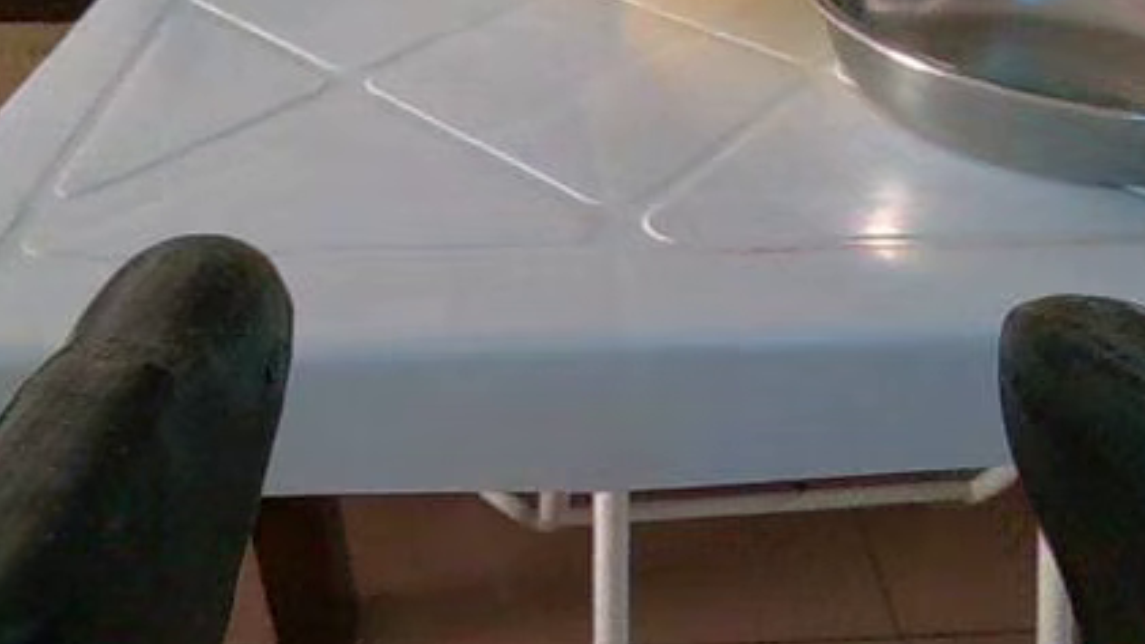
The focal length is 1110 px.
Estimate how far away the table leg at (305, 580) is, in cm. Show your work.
Real size ≈ 7.0 cm
Endpoints: (266, 587), (349, 573)
Size in the image = √((349 - 266)² + (587 - 573)²) = 84 px
Depth = focal length × real size / size in the image = 1110 × 7.0 / 84 = 92.5 cm
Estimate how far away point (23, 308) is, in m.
0.226
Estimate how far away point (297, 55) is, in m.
0.346
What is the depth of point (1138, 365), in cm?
8.4
